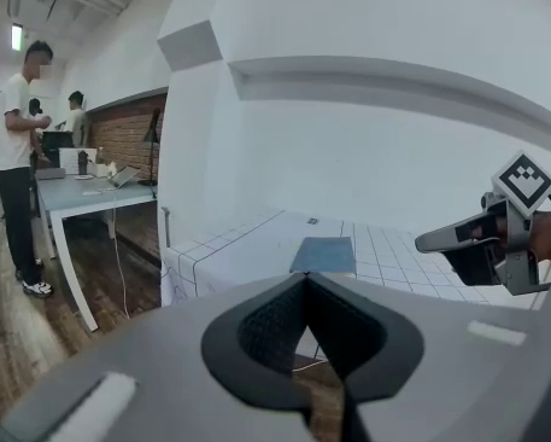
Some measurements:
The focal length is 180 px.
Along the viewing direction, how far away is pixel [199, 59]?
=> It's 71.5 centimetres away.
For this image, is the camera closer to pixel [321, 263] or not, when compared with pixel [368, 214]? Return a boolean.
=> True
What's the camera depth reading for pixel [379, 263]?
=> That's 47.0 centimetres.
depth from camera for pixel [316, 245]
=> The camera is 54.3 centimetres from pixel [316, 245].
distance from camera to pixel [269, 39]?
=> It's about 59.8 centimetres away.
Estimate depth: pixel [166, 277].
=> That's 45.6 centimetres.
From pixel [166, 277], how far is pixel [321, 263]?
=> Best guess: 39.5 centimetres.
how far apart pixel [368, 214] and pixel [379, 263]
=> It's about 39.1 centimetres.
